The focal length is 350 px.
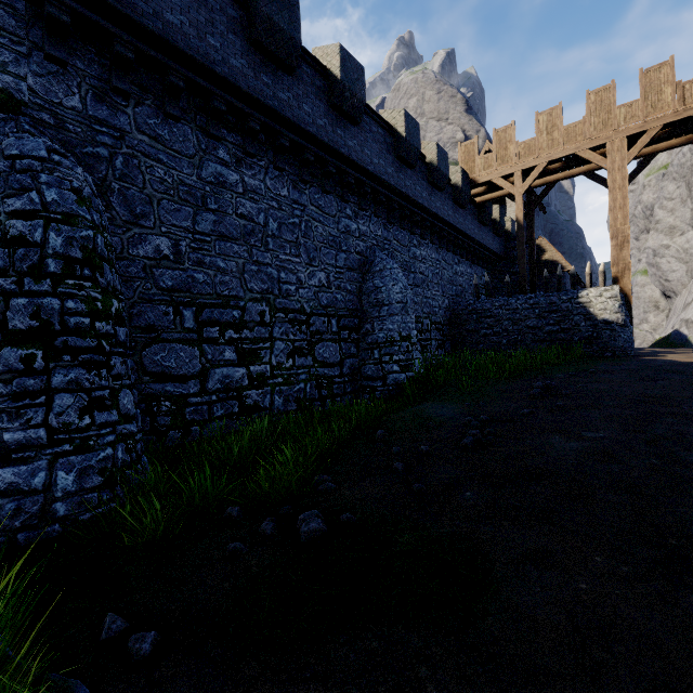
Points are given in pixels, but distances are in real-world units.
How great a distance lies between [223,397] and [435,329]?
12277 mm

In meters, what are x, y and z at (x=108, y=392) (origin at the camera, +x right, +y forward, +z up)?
(-3.65, 5.32, -0.71)

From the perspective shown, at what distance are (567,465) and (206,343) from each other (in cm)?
753

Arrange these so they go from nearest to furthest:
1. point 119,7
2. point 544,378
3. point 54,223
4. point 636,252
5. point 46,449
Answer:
point 46,449 < point 54,223 < point 119,7 < point 544,378 < point 636,252

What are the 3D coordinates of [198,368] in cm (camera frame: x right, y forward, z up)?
(-342, 802, -51)

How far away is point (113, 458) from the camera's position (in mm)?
5172

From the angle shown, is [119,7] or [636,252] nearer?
[119,7]

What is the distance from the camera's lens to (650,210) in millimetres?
56469

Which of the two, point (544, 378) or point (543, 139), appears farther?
point (543, 139)

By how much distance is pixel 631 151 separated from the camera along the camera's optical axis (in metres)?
15.1

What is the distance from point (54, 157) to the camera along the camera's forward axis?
213 inches

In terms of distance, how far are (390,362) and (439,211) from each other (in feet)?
31.0

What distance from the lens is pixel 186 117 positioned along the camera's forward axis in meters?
7.97

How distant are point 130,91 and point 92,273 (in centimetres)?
421

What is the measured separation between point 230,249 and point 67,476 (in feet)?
19.4

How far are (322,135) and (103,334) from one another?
8852 millimetres

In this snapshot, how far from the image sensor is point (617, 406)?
7.70m

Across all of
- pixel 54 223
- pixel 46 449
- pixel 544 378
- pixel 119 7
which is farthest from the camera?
pixel 544 378

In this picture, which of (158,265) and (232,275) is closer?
(158,265)

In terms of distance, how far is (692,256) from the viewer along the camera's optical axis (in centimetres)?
4053

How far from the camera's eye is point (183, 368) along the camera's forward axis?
7746mm

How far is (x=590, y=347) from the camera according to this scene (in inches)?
603

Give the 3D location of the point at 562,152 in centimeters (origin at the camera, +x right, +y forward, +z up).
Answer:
(1037, 1664, 933)
